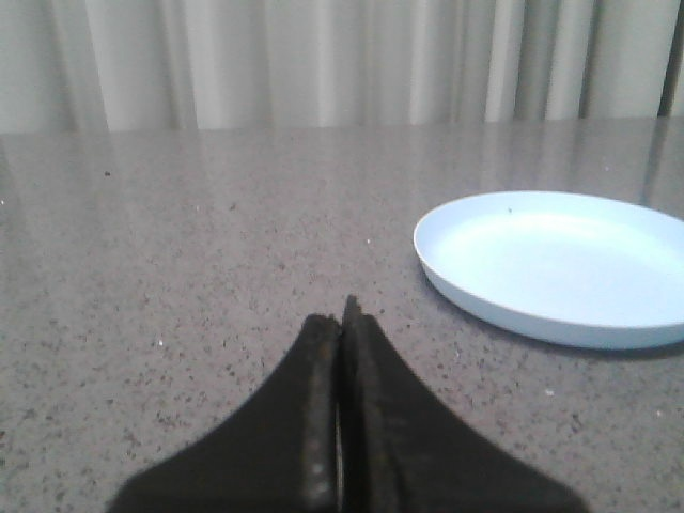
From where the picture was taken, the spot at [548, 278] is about 32 centimetres away.
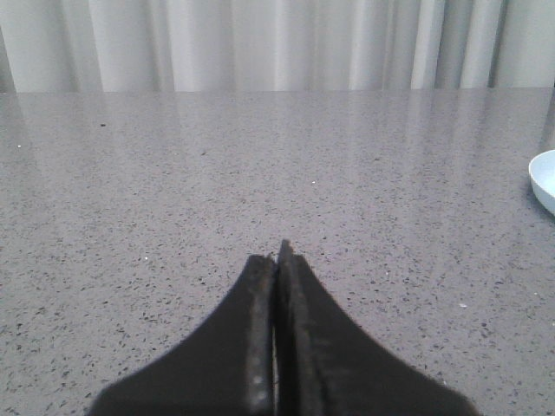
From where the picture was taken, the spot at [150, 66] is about 74 centimetres away.
